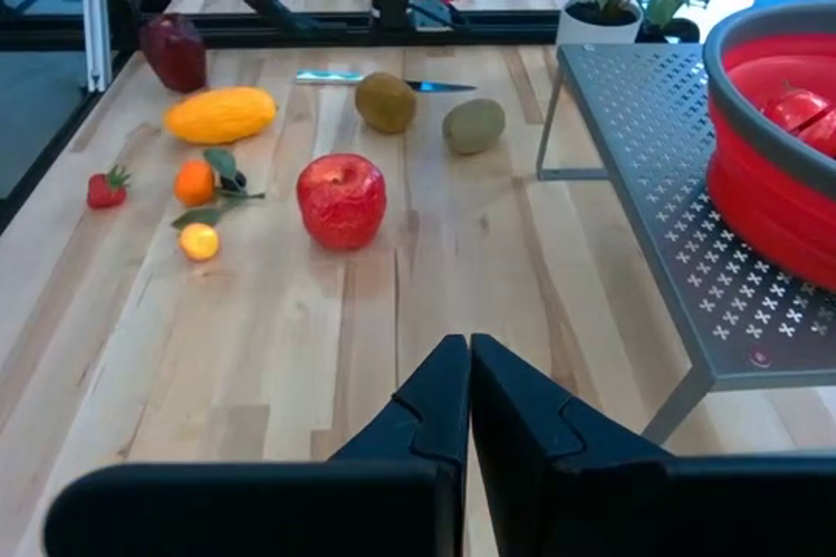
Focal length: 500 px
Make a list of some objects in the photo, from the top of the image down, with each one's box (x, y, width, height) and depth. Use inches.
1. white plant pot: [556, 0, 86, 45]; 23.4 in
2. dark red apple: [139, 12, 68, 81]; 22.7 in
3. blue knife: [296, 70, 179, 23]; 25.4 in
4. yellow mango: [164, 87, 113, 57]; 20.5 in
5. green kiwi: [443, 99, 62, 56]; 20.4 in
6. red apple: [297, 153, 90, 98]; 15.7 in
7. orange tangerine: [173, 159, 42, 48]; 18.3 in
8. red strawberry: [87, 166, 43, 43]; 18.4 in
9. orange tangerine: [178, 223, 42, 38]; 16.7 in

